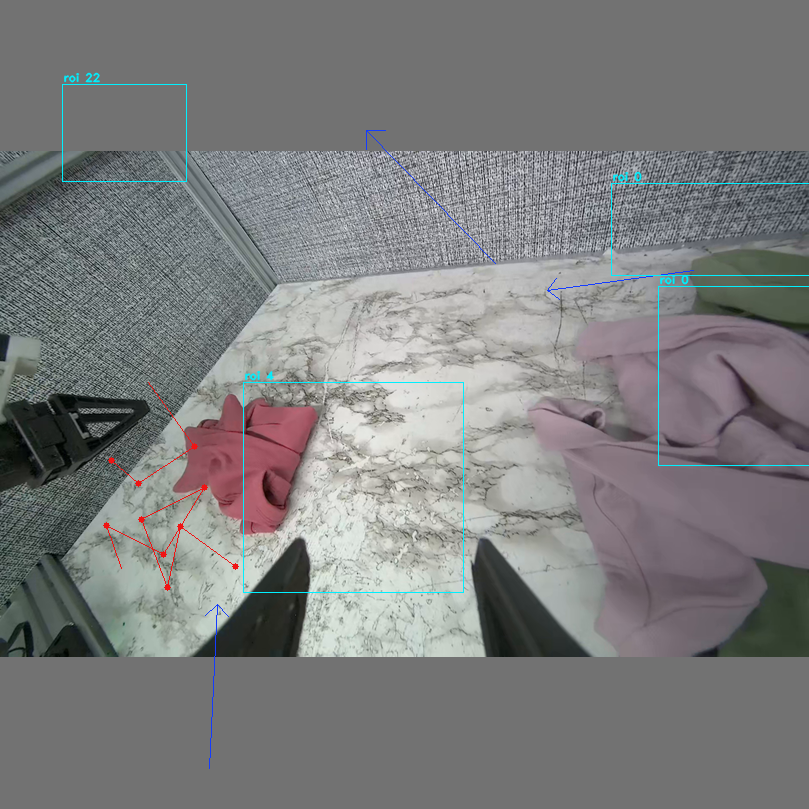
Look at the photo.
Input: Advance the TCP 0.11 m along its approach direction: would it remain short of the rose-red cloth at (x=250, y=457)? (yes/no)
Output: yes
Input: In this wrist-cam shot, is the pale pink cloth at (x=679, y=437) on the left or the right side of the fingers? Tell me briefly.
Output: Right.
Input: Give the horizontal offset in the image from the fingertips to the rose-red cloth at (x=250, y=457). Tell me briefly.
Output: Roughly 0.196 m left for the rose-red cloth at (x=250, y=457).
